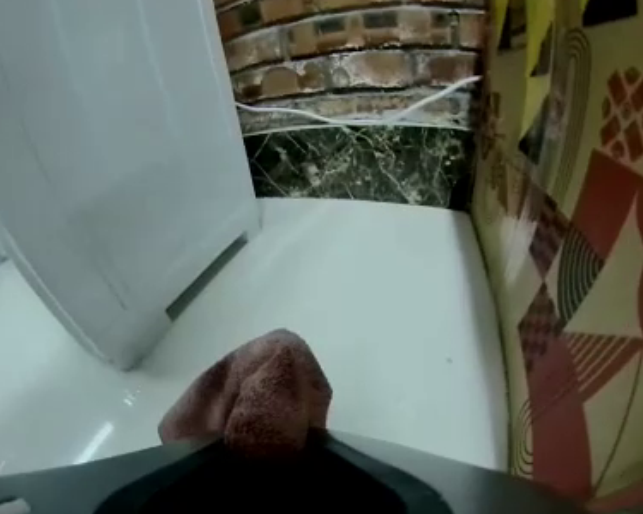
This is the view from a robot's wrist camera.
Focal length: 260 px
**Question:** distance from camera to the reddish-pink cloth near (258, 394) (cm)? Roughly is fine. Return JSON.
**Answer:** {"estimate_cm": 8}

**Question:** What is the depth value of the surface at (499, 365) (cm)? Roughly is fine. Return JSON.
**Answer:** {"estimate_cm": 18}

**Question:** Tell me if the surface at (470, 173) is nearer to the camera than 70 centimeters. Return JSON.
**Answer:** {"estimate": true}

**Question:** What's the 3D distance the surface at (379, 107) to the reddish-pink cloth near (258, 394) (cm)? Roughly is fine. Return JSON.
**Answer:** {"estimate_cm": 43}

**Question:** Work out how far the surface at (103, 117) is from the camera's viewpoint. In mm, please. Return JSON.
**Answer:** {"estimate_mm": 151}

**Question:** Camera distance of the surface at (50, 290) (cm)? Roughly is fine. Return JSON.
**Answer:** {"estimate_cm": 12}

